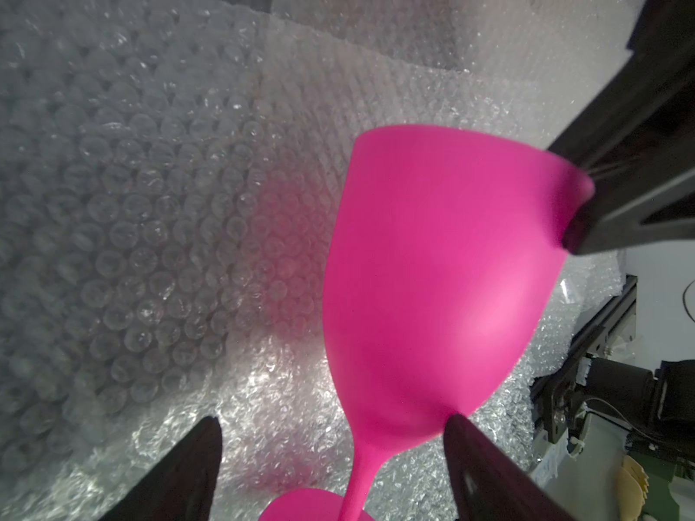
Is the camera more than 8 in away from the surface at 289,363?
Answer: nope
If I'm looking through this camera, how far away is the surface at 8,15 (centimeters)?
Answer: 8.2 cm
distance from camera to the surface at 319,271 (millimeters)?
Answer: 157 mm
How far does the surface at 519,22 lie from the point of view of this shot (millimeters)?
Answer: 256 mm
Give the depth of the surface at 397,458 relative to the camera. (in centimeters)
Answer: 20.4 cm
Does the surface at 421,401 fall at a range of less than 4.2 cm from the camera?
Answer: nope
